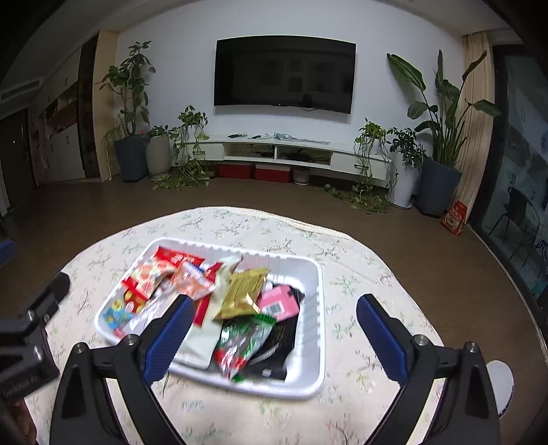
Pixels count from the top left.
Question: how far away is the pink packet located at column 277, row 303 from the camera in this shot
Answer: ~22.6 cm

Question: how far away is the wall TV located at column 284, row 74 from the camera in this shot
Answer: ~151.3 cm

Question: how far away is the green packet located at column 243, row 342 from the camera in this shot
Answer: ~17.7 cm

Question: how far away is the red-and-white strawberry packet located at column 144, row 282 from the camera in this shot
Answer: ~19.4 cm

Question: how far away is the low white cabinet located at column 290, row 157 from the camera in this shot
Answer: ~183.2 cm

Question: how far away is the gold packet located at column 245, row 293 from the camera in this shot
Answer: ~21.2 cm

